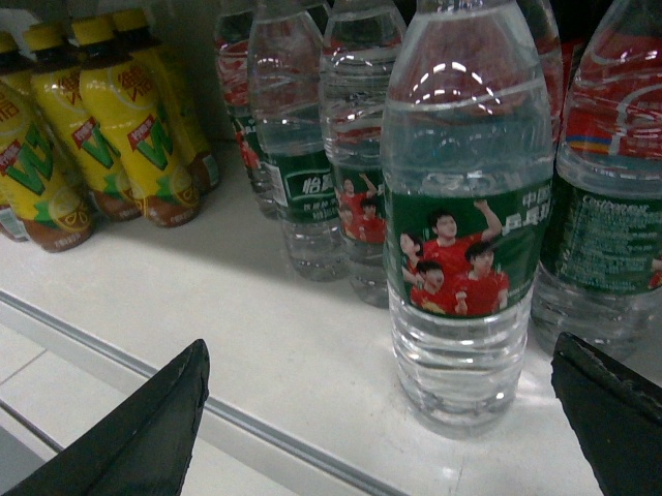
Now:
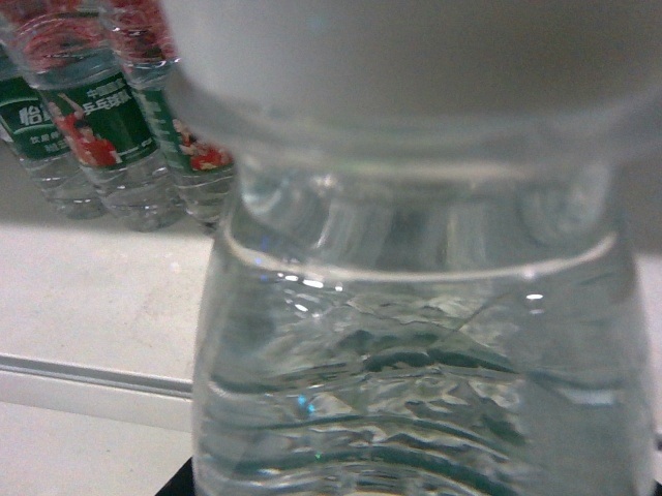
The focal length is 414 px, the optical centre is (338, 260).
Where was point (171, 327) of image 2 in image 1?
[424, 432]
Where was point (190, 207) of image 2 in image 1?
hidden
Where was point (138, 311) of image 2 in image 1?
[384, 402]
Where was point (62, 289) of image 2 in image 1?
[303, 356]
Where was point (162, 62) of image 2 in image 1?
hidden
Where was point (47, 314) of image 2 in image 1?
[289, 381]
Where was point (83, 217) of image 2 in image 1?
[319, 280]
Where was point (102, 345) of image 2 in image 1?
[349, 435]
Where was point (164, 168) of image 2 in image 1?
hidden
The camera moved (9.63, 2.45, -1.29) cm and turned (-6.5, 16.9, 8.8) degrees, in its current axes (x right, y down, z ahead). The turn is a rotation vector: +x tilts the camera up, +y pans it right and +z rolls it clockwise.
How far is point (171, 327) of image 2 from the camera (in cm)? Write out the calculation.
Same point in image 1: (424, 432)
Lens distortion: small
Without the rotation = (424, 432) rotated by (6.5, -16.9, -8.8) degrees = (320, 371)
Shift in x = 320 - 171 = 149 px
Pixels from centre = 320 - 338 = -18 px
Depth = (focal length * move right - pixels from centre * move ahead) / shift = (414 * 9.63 - (-18) * (-1.29)) / 149 = (3986.82 - 23.22) / 149 = 3963.6 / 149 = 26.6 cm
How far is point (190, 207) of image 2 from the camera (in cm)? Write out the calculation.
Same point in image 1: hidden, so can't triangulate
Depth by eye: about 29.2 cm
